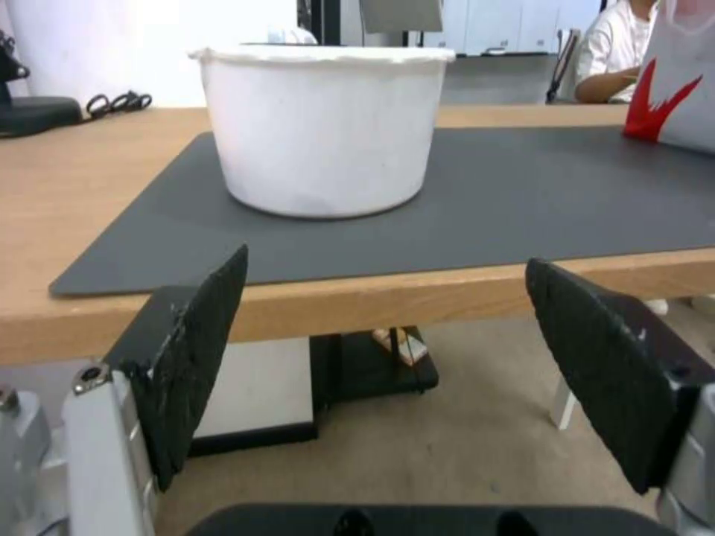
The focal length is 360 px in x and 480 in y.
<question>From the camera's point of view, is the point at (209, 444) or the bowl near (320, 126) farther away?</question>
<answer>The more distant is the point at (209, 444).</answer>
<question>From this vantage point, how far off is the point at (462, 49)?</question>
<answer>Approximately 2824 millimetres.</answer>
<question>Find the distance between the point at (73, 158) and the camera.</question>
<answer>I'd estimate 447 millimetres.</answer>
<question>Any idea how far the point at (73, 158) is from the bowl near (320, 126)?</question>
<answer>It comes to 383 millimetres.</answer>
